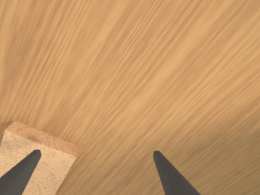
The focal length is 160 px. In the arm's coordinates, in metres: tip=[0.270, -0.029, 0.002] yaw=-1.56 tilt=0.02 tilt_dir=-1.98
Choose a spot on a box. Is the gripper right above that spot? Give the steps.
Box: pixel (45, 171)
Where the gripper would land: (100, 110)
Offset right in the image ≈ -0.089 m
Offset up in the image ≈ -0.096 m
Image right, in the arm's axes = (cos(yaw), sin(yaw)) = (cos(-1.56), sin(-1.56)) = (0.011, -1.000)
Image up, in the arm's axes = (-sin(yaw), cos(yaw)) = (1.000, 0.011)
Move = offset right * image right + offset up * image up = -0.089 * (0.011, -1.000) + (-0.096) * (1.000, 0.011) = (-0.097, 0.088) m
Target = tip + move = (0.270, -0.029) + (-0.097, 0.088) = (0.173, 0.059) m
Distance to move = sqrt((-0.097)^2 + 0.088^2) = 0.131 m
Lined up (within 0.02 m)? 0.131 >= 0.02, so no
